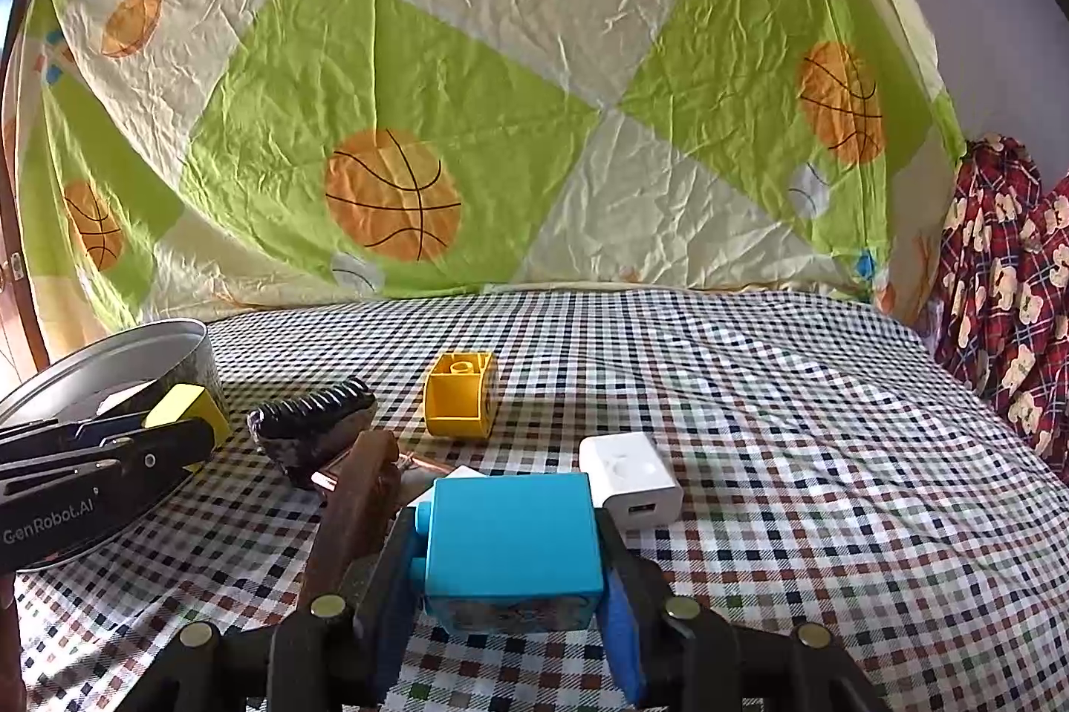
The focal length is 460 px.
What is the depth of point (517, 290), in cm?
51.8
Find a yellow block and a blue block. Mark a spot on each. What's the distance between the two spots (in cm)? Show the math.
Yellow block: pixel (189, 401), depth ≈ 16.3 cm
Blue block: pixel (510, 545), depth ≈ 9.7 cm
Offset in the image plane ≈ 14.0 cm
Depth offset = 16.3 − 9.7 = 6.6 cm
Straight-line distance = √(offset in the image plane² + depth offset²) = √(14.0² + 6.6²) = 15.5 cm
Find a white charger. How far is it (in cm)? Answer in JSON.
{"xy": [626, 471], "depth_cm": 19.4}
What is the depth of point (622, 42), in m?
0.357
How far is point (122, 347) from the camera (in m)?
0.342
